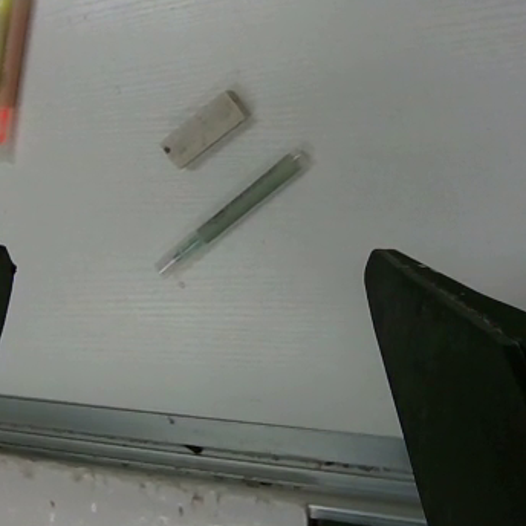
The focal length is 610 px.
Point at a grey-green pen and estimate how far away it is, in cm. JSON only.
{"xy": [236, 213], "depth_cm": 36.1}
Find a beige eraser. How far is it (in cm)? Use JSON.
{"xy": [205, 129], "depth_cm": 35.7}
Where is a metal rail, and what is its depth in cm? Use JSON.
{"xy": [190, 431], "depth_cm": 42.4}
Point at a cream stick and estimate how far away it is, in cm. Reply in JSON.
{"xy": [8, 64], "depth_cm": 40.2}
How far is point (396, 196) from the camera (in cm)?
33.1
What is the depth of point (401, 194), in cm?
33.0
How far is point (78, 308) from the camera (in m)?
0.421
